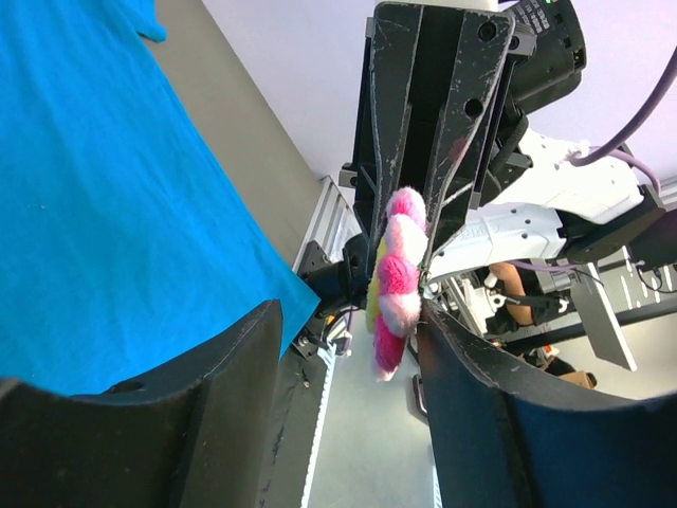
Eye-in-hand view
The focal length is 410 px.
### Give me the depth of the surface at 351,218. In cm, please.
About 84.3 cm.

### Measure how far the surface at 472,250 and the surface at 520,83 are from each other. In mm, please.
The distance is about 260 mm.

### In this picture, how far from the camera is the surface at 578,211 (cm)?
Depth: 42.9 cm.

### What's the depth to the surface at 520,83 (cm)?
Approximately 26.0 cm.

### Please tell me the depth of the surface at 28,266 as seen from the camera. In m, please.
The surface at 28,266 sits about 0.271 m away.

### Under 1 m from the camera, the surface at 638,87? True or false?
true

